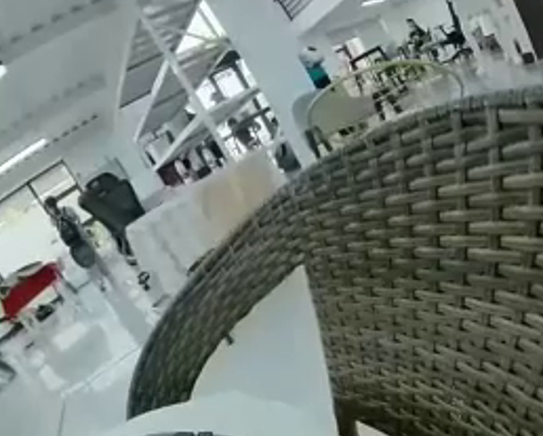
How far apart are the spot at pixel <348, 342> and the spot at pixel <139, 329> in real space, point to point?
1.88 m

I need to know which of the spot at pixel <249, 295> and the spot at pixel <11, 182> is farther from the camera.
the spot at pixel <11, 182>

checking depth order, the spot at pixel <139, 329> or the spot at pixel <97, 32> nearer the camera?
the spot at pixel <139, 329>

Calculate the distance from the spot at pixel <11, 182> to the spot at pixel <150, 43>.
3.33 m

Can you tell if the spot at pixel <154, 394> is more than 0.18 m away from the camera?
yes

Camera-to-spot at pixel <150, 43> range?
2.20 m

